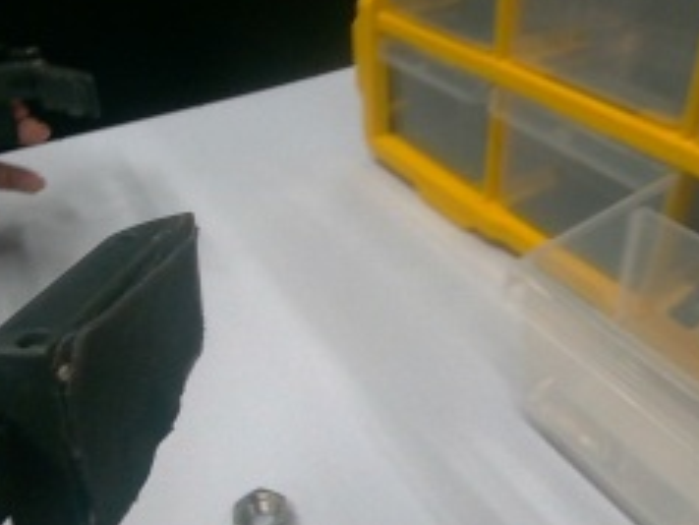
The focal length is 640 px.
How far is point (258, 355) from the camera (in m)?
0.341
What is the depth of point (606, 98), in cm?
31.6
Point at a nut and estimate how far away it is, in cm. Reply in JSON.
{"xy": [263, 508], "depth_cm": 26.4}
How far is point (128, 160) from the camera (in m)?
0.518
